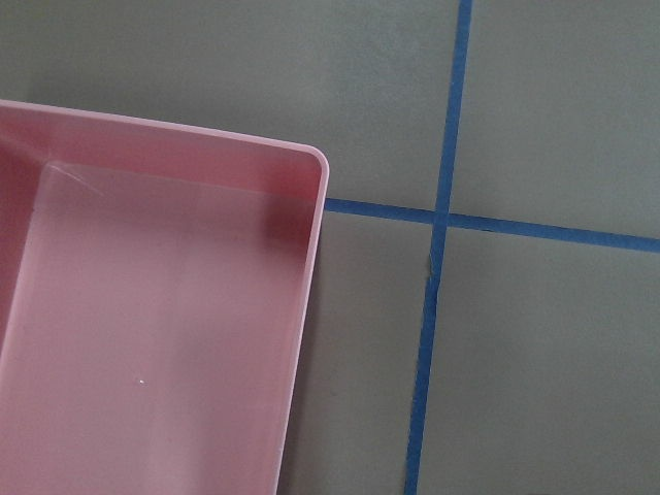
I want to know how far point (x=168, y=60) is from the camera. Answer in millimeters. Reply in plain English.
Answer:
Relative to the camera, point (x=168, y=60) sits at a depth of 386 mm.
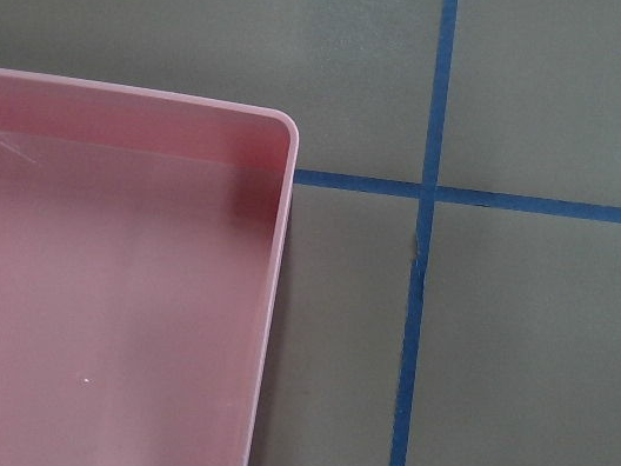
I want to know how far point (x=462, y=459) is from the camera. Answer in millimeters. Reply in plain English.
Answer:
Relative to the camera, point (x=462, y=459) sits at a depth of 347 mm.
